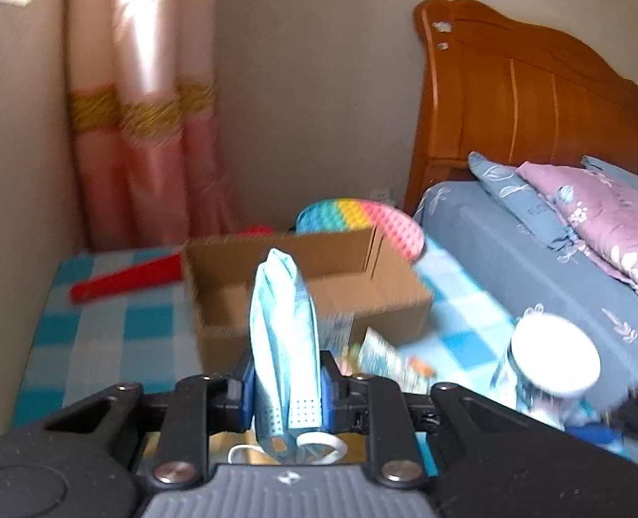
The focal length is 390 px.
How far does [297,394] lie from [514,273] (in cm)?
87.7

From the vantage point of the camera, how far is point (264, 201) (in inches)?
49.57

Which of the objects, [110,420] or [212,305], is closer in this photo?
[110,420]

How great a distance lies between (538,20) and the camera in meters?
1.16

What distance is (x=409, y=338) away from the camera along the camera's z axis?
39.0 cm

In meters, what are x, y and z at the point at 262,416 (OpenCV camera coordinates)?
(-0.018, 0.051, 0.116)

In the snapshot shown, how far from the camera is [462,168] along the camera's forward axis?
1.19 m

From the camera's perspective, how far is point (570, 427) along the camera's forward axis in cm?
30.3

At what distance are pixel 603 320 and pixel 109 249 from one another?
985 mm

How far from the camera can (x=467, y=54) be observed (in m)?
1.06

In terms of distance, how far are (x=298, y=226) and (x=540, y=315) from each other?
0.36m

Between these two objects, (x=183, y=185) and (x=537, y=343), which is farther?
(x=183, y=185)

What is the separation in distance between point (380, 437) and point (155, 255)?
18.73 inches

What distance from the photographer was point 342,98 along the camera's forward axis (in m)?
1.15

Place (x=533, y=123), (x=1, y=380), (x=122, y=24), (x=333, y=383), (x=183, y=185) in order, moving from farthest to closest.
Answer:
(x=533, y=123), (x=183, y=185), (x=122, y=24), (x=1, y=380), (x=333, y=383)

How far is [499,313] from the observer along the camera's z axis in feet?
1.51

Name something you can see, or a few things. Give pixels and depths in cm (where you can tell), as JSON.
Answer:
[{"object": "open cardboard box", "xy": [309, 282]}, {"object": "bed", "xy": [578, 256], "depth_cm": 86.0}, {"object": "folded blue face mask", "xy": [285, 329], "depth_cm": 13.7}]

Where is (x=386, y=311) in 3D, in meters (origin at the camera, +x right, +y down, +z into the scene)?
(0.062, 0.048, 0.348)
